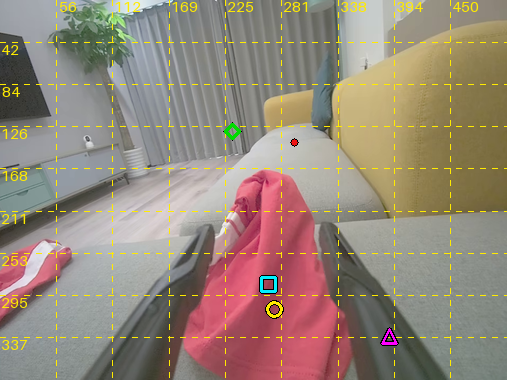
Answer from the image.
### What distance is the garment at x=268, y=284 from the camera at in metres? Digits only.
0.221

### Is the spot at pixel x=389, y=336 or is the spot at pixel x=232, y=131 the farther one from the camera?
spot at pixel x=232, y=131

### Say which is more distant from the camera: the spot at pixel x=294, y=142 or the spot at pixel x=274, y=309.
spot at pixel x=294, y=142

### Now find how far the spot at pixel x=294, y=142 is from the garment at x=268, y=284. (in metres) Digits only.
1.355

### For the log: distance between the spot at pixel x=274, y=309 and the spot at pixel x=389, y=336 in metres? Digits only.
0.171

